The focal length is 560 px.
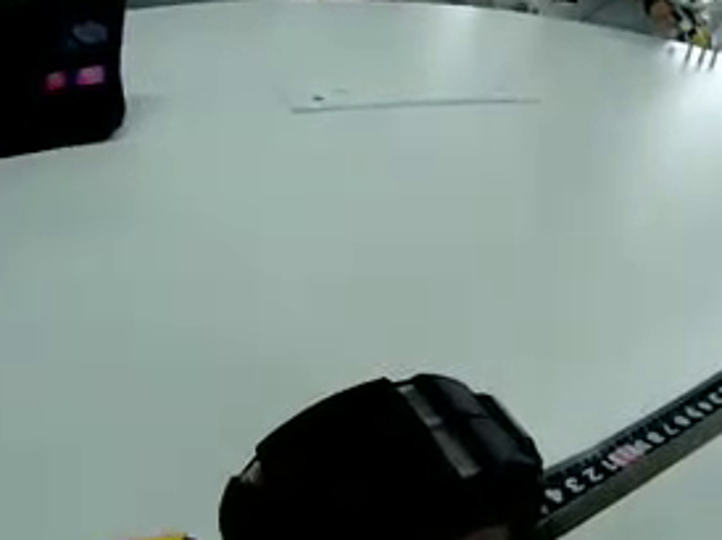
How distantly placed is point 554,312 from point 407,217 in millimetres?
123

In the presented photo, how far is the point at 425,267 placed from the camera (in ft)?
1.092

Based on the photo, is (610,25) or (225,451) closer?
(225,451)

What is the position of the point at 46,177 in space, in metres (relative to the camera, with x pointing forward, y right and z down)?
(0.396, -0.259, -0.073)

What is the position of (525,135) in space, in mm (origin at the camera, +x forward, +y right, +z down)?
(539, 163, -138)

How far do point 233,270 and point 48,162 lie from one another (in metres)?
0.238

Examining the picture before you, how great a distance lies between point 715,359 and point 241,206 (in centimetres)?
31.8

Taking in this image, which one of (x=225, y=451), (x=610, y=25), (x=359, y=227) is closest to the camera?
(x=225, y=451)

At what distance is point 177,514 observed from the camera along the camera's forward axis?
195mm

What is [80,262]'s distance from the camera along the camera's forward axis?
31.5cm

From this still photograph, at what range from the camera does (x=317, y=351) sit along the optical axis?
0.270 m

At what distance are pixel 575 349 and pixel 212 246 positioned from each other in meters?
0.220

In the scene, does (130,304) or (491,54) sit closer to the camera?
(130,304)

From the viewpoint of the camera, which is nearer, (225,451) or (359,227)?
(225,451)

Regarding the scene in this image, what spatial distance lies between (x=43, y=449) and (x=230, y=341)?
0.109 m

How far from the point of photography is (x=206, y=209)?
14.52 inches

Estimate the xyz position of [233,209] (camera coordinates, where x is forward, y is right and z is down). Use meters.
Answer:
(0.370, -0.087, -0.040)

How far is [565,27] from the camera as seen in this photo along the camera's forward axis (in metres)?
1.240

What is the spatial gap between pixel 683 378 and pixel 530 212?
18.0 centimetres

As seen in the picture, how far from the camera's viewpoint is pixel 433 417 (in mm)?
120

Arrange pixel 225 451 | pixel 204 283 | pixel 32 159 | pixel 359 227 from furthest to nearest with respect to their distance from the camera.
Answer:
pixel 32 159
pixel 359 227
pixel 204 283
pixel 225 451

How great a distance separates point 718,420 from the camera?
226mm

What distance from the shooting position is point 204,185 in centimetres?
39.4
